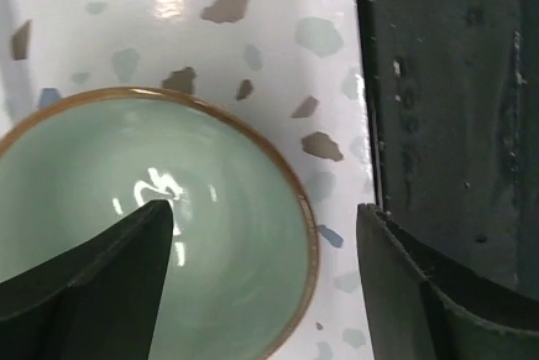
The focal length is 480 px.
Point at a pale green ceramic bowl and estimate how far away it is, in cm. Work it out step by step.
Pixel: (101, 152)
Edges: (5, 137), (297, 323)
Apparent span = sqrt((297 - 5)^2 + (323 - 137)^2) = 346 px
Physical span ≈ 11.6 cm
Distance from the camera = focal length * physical span / apparent span = 480 * 11.6 / 346 = 16.1 cm
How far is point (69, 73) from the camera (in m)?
0.21
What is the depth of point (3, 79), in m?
0.21
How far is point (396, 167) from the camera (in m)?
0.22
